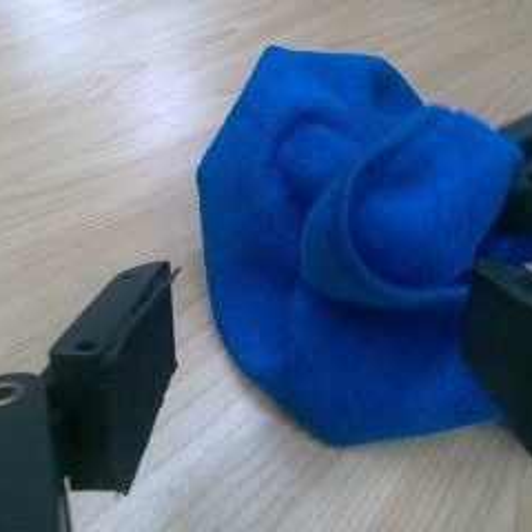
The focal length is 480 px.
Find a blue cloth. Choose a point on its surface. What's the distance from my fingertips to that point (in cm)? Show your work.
Where the fingertips would meet: pixel (310, 297), depth ≈ 11.4 cm
Blue cloth: pixel (355, 176), depth ≈ 12.5 cm
Ahead = object depth - fingertip depth = 12.5 - 11.4 = 1.1 cm
Right of the fingertips ≈ 1.3 cm
Down from the fingertips ≈ -3.1 cm
Total distance = sqrt(ahead^2 + right^2 + down^2) = sqrt(1.1^2 + 1.3^2 + (-3.1)^2) = 3.5 cm
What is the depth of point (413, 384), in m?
0.151
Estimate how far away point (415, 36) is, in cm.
33.4
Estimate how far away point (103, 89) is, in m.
0.264
